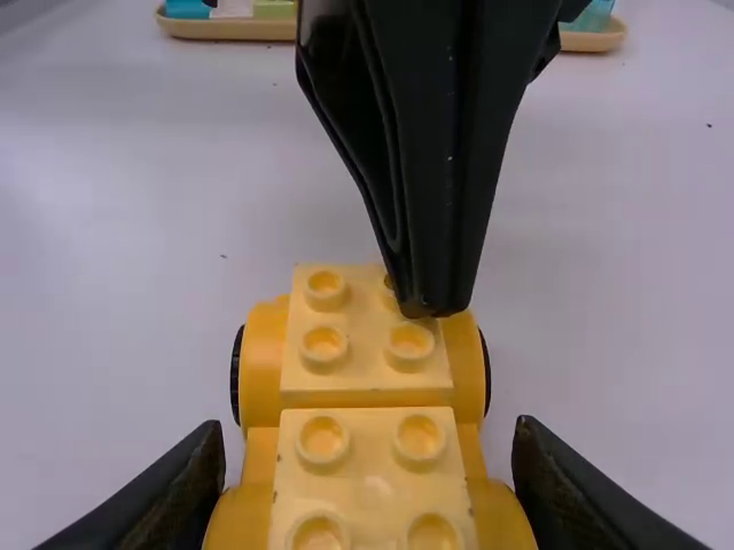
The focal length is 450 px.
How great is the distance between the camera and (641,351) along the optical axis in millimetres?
142

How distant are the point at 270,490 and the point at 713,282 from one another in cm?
17.4

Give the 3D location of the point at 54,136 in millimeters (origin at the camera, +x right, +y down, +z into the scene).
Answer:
(-163, -74, 231)

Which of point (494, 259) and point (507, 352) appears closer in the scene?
point (507, 352)

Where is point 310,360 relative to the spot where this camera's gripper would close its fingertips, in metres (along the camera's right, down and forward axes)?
(-0.012, -0.020, -0.010)

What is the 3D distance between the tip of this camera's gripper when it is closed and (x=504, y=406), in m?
0.05

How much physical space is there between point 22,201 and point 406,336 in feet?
0.62

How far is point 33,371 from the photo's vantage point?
0.424 feet

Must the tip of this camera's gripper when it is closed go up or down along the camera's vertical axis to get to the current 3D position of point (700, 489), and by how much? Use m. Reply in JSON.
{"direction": "down", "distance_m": 0.017}

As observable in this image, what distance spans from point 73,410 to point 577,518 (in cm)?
12.4

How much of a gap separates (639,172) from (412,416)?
207 millimetres

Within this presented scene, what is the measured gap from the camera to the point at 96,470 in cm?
11.0

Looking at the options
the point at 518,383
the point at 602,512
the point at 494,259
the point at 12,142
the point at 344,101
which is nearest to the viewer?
the point at 602,512

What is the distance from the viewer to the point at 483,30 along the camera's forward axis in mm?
70

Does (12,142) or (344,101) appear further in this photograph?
(12,142)

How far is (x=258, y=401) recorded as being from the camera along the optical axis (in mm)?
96

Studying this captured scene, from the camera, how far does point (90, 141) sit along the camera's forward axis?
0.749 feet

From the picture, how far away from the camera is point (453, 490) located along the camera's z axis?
70 millimetres

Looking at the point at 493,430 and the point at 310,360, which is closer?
the point at 310,360

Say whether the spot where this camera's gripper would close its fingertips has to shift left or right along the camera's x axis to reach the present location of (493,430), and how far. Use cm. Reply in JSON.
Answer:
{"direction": "right", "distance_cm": 3.3}

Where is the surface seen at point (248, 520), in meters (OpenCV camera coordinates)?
(-0.019, 0.037, 0.069)

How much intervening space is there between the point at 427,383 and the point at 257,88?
256mm

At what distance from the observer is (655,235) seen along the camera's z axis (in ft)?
0.61

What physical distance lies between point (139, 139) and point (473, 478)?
0.23 meters

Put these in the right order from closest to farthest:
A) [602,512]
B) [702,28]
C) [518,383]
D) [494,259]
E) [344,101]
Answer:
[602,512] < [344,101] < [518,383] < [494,259] < [702,28]

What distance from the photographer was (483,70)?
0.07 metres

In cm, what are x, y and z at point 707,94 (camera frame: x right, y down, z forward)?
(22.7, -12.5, 29.9)
